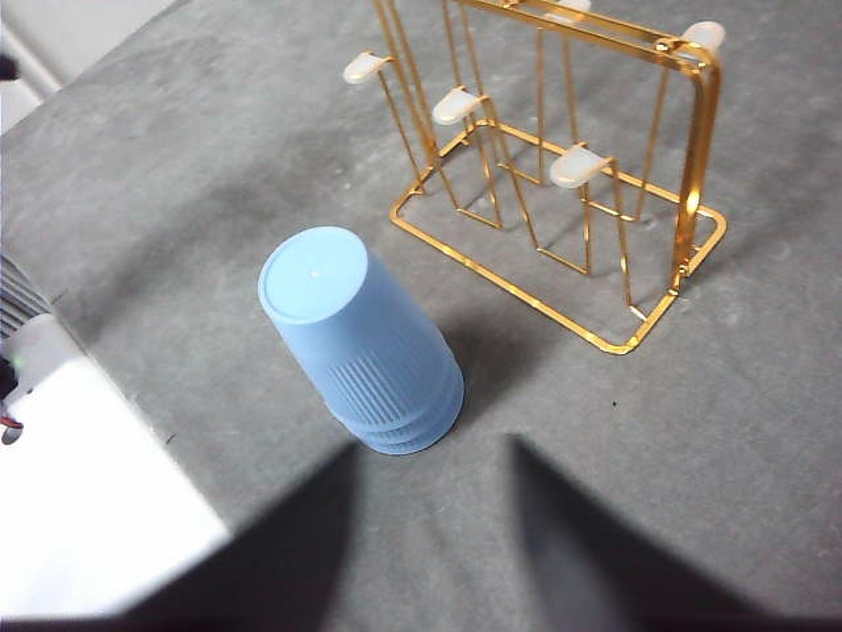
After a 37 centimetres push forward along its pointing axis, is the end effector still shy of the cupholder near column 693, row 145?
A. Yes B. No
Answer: B
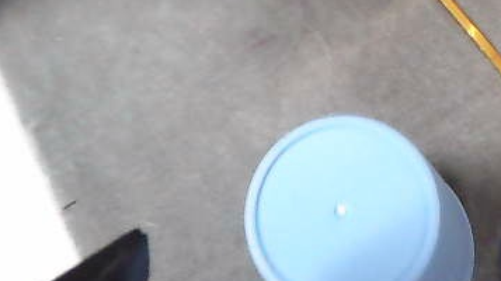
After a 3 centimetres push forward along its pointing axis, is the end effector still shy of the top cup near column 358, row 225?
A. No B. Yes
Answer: B
